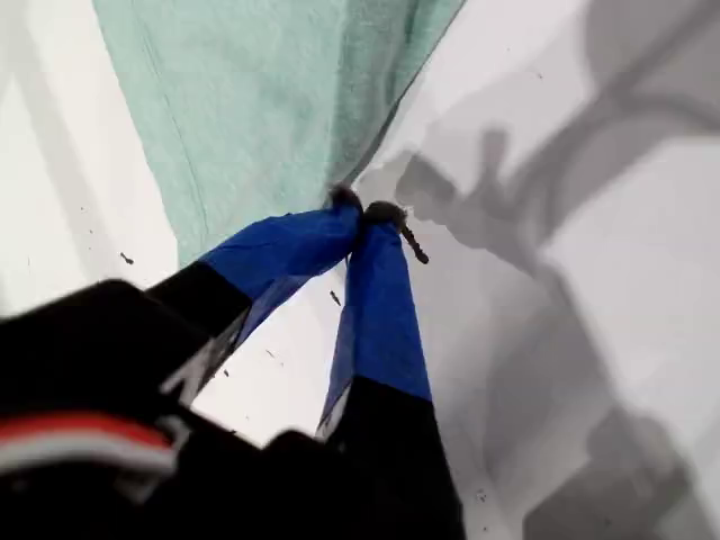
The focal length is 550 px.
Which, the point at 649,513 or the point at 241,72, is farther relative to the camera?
the point at 241,72

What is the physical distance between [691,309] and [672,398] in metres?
0.023

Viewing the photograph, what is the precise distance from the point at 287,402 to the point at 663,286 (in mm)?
143

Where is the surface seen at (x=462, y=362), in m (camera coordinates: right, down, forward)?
(0.033, 0.028, 0.170)

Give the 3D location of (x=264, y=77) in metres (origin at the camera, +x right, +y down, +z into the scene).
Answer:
(-0.031, -0.066, 0.188)

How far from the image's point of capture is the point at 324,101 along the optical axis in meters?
0.171

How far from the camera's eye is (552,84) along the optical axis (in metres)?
0.138

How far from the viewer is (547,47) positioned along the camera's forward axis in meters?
0.137

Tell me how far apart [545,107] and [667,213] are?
0.128 ft

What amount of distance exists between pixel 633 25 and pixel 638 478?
112 millimetres

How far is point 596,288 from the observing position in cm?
14.2

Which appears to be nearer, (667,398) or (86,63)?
(667,398)

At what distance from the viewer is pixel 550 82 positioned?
0.138m

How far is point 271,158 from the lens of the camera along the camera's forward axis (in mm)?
195

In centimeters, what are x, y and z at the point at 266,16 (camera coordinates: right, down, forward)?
(-2.9, -8.3, 18.1)

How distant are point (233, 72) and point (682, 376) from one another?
169mm

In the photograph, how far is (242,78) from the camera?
0.196m

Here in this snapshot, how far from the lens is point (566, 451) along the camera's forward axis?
0.155 meters

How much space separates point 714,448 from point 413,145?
110mm

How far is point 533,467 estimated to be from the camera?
162 mm

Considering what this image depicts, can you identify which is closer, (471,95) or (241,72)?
(471,95)

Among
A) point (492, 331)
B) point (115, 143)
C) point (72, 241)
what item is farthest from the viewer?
point (72, 241)

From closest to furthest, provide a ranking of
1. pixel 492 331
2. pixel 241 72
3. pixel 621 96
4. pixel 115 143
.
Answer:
pixel 621 96 → pixel 492 331 → pixel 241 72 → pixel 115 143
